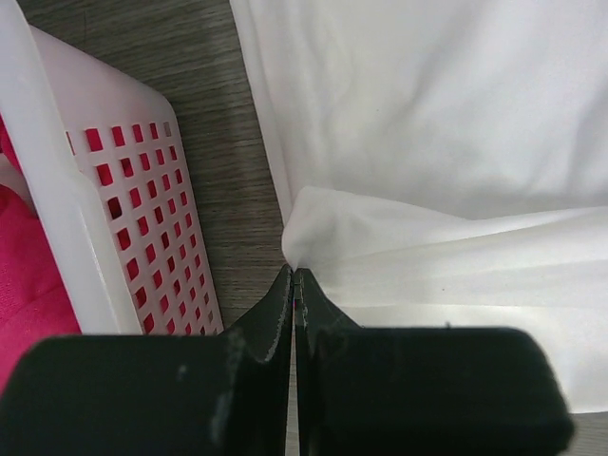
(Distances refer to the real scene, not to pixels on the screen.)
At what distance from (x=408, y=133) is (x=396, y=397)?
0.472ft

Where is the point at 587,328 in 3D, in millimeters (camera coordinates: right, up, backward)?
(124, -43, -162)

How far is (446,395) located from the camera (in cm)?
3.1

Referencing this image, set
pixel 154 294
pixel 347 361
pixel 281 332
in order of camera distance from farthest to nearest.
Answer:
pixel 154 294 → pixel 281 332 → pixel 347 361

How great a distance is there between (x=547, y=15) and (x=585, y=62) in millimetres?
22

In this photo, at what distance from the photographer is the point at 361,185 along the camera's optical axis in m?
0.170

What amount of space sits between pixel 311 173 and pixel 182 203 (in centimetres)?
6.0

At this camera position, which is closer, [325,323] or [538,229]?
[325,323]

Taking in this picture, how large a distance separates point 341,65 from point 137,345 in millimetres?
149

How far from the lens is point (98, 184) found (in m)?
0.107

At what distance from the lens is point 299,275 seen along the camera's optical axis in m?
0.135

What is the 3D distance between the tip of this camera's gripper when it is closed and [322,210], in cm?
3.5

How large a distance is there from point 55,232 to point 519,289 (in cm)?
17.4

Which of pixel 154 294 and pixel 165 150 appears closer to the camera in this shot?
pixel 154 294

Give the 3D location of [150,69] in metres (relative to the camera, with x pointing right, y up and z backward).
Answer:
(-0.074, 0.077, -0.178)

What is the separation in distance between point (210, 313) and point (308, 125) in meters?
0.105

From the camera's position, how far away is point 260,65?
0.162 m

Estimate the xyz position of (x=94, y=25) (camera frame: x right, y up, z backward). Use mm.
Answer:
(-102, 99, -178)

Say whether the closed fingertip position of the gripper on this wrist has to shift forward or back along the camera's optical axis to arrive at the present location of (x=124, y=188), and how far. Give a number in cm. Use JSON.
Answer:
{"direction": "back", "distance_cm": 2.8}

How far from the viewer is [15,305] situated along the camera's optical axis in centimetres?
11.3

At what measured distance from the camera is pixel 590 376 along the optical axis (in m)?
0.165

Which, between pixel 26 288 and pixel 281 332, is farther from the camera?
pixel 26 288

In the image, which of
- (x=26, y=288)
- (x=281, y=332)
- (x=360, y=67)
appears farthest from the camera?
(x=360, y=67)

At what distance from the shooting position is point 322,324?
0.089m

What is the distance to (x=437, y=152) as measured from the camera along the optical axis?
0.159 metres

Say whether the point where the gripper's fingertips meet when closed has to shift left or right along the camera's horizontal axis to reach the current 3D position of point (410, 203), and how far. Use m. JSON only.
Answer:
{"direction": "right", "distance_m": 0.051}

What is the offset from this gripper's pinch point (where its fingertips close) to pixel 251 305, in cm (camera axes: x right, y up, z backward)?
(-2.7, -2.4, -6.0)
